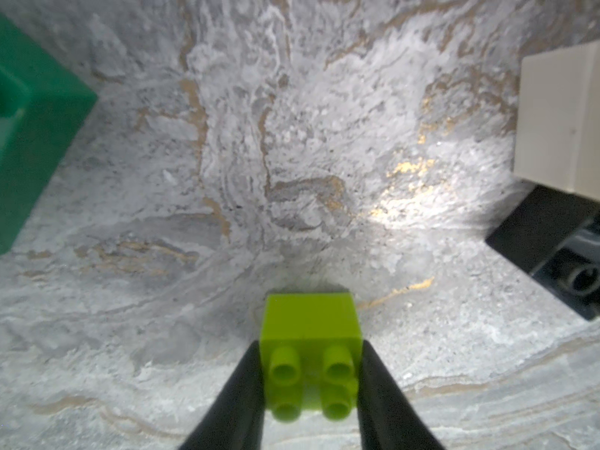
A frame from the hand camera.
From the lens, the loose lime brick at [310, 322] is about 8.2 cm away.
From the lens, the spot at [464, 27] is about 6.3 cm away.
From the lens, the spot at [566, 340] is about 10.4 cm away.
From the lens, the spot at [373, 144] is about 7.5 cm away.
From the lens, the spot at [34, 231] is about 8.8 cm away.
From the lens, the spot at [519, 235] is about 7.6 cm away.
